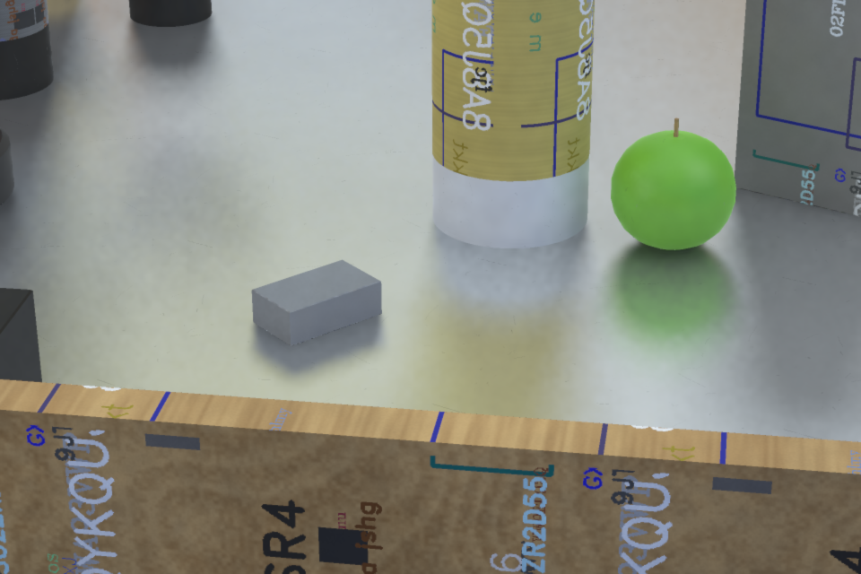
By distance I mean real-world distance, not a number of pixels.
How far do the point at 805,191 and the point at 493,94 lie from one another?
207 mm

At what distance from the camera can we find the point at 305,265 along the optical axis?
1080mm

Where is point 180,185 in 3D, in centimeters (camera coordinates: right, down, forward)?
(-14.7, -6.0, 118.0)

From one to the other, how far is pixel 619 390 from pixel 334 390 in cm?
13.6

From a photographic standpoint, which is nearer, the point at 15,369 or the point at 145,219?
the point at 15,369

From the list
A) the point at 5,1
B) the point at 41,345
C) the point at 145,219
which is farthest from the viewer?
the point at 5,1

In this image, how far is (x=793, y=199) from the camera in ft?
3.784

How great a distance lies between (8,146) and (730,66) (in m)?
0.499

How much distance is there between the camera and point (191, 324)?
1.017m

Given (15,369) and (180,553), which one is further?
(15,369)

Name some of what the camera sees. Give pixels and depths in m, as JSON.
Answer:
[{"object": "block", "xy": [317, 302], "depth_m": 0.995}]

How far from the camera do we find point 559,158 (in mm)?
1082

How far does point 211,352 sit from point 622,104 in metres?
0.415

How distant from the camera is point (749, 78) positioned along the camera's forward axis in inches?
44.88

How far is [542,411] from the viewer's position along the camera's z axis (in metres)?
0.935

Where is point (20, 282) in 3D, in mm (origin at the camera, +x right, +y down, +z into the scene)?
(-218, -3, 1062)

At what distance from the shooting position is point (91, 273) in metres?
1.071

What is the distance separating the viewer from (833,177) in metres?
1.133
